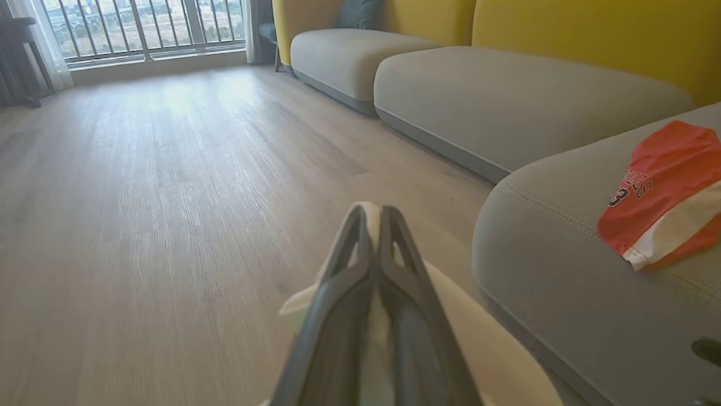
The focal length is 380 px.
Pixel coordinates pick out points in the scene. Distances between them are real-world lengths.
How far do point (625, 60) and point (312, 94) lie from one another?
1.750 m

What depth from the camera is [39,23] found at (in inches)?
105.20

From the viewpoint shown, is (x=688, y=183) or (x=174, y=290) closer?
(x=688, y=183)

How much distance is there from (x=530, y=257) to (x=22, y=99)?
130.89 inches

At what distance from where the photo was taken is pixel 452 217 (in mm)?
1143

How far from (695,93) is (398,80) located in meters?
1.023

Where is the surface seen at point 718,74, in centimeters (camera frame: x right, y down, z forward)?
(109.0, -38.7, 102.1)

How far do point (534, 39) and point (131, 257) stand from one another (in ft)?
5.424

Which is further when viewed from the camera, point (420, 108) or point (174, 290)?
point (420, 108)

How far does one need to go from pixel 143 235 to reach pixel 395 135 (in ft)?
3.485

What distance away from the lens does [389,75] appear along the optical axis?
160.3 centimetres

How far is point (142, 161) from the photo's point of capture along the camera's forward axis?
1654 mm

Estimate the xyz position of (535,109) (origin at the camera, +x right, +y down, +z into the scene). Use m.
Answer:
(0.483, -0.258, 0.999)

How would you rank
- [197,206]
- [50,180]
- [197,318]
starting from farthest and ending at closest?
[50,180]
[197,206]
[197,318]

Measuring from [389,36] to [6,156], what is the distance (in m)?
1.983

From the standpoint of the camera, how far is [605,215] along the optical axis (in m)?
0.486

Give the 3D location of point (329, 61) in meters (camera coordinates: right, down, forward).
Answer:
(-0.178, -0.796, 2.085)

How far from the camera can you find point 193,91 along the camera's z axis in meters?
2.621

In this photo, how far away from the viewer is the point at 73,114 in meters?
2.319

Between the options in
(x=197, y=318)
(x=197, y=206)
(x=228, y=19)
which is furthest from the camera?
(x=228, y=19)

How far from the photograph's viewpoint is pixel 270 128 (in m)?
1.912

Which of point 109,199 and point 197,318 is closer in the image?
point 197,318

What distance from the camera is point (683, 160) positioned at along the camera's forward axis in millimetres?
448
